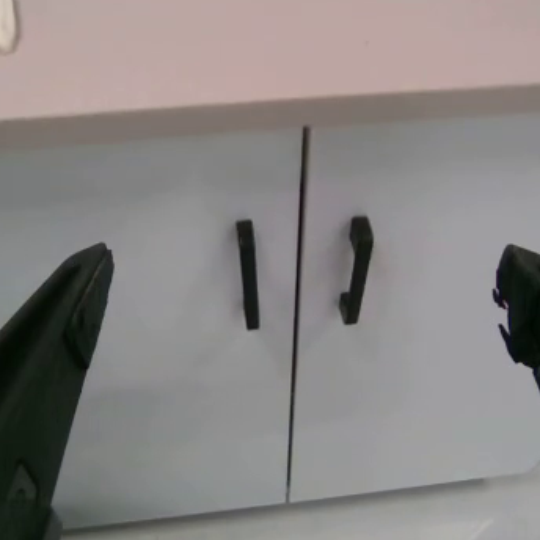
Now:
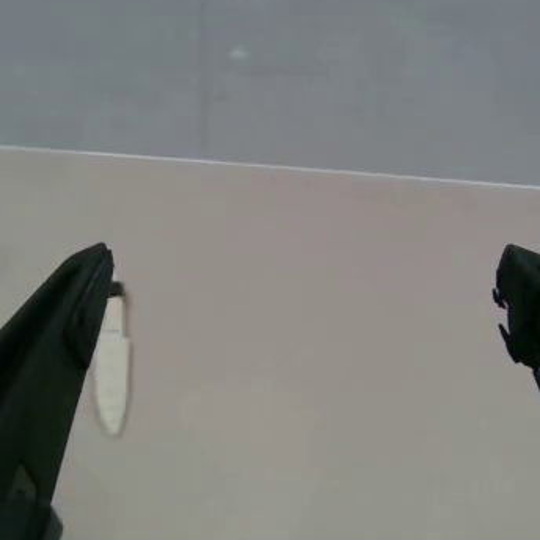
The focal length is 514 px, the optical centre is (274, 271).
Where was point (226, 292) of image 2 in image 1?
out of view
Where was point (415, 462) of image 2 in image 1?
[349, 15]
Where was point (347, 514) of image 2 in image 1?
[280, 50]
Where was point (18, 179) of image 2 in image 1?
out of view
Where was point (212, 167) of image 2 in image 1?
out of view
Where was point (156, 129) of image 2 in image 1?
out of view
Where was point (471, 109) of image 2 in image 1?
out of view
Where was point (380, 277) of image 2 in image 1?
out of view
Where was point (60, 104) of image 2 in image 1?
out of view
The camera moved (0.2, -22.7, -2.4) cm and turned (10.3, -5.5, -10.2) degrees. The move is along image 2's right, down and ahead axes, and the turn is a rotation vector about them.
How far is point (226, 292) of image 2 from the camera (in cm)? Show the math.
Match in image 1: out of view, so can't triangulate
Estimated depth ≈ 49.5 cm
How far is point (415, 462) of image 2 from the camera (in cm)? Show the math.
Match in image 1: (349, 15)
Lens distortion: small
Without the rotation = (349, 15) rotated by (-10.3, 5.5, 10.2) degrees = (428, 138)
Parallax in y = 138 − 462 = -324 px
Pixels from centre = 138 − 271 = -133 px
Depth = (focal length × move down − pixels from centre × move ahead) / parallax = (514 × (-22.7) − (-133) × (-2.4)) / (-324) = (-11667.8 − 319.2) / (-324) = -11987 / (-324) = 37.0 cm
